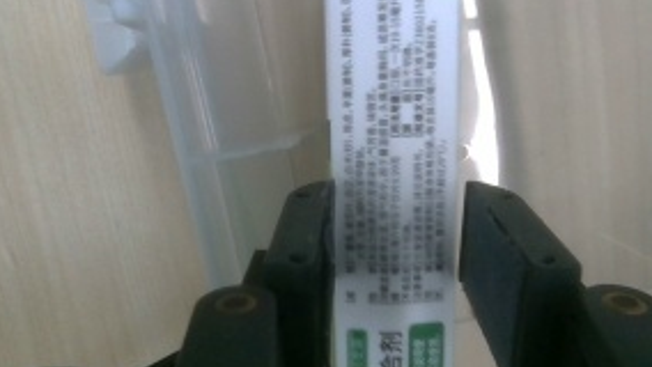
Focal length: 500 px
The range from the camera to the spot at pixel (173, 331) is 22.7 cm.
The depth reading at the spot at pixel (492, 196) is 9.5 cm.
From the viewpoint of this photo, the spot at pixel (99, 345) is 23.0 cm away.
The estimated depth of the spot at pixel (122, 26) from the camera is 20.0 cm.
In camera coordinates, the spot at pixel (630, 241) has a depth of 21.2 cm.
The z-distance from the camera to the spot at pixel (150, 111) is 20.7 cm.
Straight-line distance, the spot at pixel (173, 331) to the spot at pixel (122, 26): 13.2 cm.
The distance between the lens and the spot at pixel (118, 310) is 22.6 cm.
